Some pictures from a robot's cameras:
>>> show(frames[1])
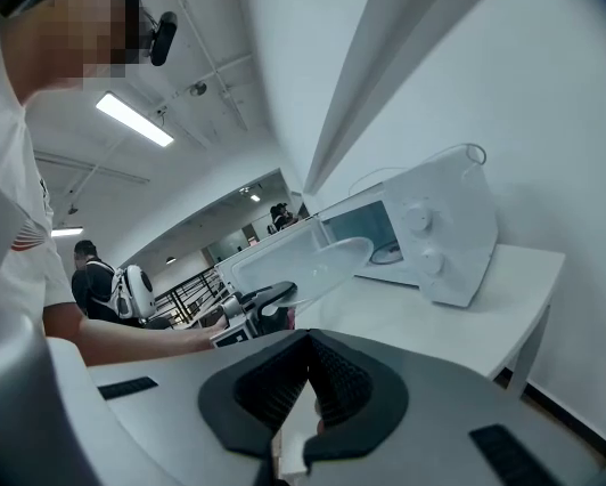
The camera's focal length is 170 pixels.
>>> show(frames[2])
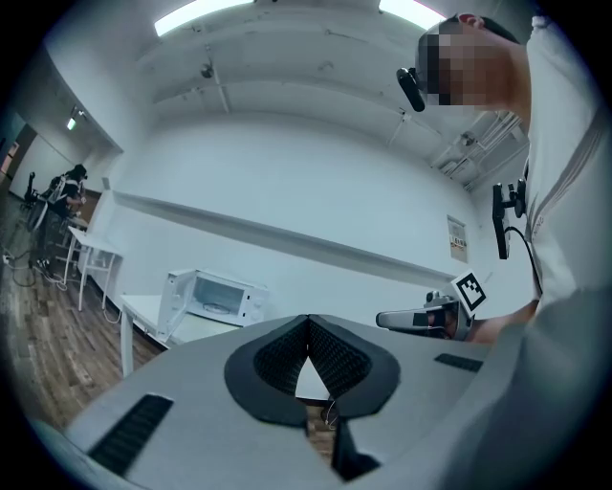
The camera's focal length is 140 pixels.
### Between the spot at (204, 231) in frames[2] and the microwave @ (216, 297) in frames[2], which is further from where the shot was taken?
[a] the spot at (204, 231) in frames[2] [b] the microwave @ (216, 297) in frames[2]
[a]

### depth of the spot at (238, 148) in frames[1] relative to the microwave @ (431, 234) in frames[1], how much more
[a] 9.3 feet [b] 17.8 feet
[a]

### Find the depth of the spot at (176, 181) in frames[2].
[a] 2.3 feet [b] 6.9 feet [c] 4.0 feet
[c]

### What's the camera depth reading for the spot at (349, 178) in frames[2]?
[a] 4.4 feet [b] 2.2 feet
[a]

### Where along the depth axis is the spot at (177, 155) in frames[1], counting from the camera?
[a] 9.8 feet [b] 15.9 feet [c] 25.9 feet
[a]

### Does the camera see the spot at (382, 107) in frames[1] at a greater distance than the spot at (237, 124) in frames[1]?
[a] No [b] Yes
[a]

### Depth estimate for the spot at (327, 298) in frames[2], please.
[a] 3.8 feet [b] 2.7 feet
[a]

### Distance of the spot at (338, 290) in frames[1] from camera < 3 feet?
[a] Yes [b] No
[a]

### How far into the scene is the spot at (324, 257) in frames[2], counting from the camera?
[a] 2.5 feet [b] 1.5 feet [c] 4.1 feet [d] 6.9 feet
[c]

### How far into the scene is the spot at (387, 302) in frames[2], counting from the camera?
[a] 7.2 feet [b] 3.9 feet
[b]

